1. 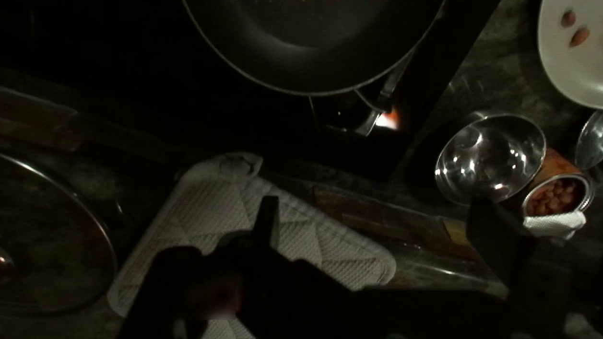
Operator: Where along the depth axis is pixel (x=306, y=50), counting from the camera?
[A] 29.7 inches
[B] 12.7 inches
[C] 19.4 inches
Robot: [B] 12.7 inches
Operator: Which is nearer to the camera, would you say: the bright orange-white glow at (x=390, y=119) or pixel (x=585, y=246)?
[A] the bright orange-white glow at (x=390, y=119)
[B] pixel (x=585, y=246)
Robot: [A] the bright orange-white glow at (x=390, y=119)
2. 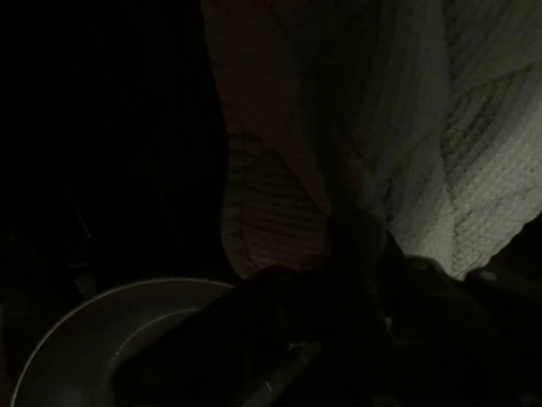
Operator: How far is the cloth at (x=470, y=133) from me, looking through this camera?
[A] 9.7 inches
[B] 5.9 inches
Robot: [B] 5.9 inches
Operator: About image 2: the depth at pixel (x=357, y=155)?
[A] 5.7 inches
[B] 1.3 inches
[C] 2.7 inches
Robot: [A] 5.7 inches
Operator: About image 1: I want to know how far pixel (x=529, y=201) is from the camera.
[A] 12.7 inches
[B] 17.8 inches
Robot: [B] 17.8 inches
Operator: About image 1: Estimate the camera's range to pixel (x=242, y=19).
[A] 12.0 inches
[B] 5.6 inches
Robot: [A] 12.0 inches
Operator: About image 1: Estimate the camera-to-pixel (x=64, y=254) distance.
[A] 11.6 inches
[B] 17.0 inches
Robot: [A] 11.6 inches
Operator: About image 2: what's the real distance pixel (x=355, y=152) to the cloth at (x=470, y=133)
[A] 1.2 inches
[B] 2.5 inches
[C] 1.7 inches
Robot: [C] 1.7 inches
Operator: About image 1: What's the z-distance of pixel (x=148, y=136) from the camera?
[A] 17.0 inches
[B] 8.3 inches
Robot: [A] 17.0 inches
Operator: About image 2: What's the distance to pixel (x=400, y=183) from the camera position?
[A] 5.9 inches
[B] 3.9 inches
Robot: [A] 5.9 inches
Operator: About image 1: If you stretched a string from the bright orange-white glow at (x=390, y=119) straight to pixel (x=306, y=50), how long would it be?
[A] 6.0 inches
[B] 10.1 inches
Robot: [A] 6.0 inches
